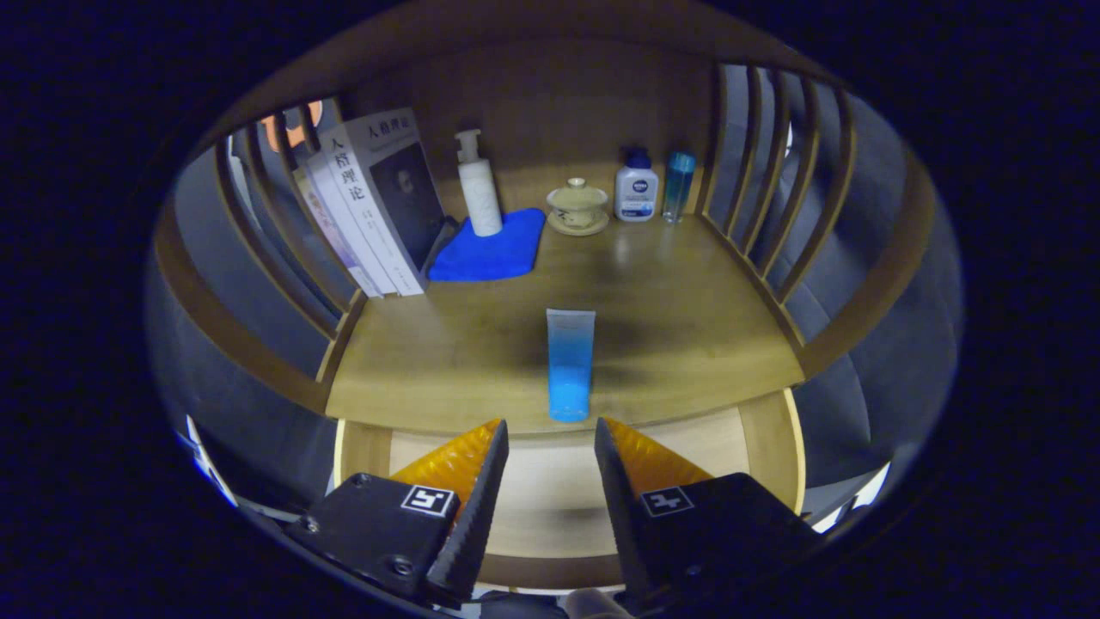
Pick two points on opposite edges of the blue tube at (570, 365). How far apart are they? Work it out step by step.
Real size ~ 3.4 cm
Opposite edges: (547, 364), (591, 367)
Size in pixels = sqrt((591 - 547)**2 + (367 - 364)**2) = 44 px
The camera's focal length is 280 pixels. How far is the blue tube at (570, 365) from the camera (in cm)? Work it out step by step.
Depth = focal length * real size / size in pixels = 280 * 3.4 / 44 = 21.6 cm
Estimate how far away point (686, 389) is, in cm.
20.7
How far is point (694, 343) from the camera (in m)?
0.235
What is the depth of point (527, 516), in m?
0.221
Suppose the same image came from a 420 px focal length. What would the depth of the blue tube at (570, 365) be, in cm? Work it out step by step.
Depth = focal length * real size / size in pixels = 420 * 3.4 / 44 = 32.5 cm
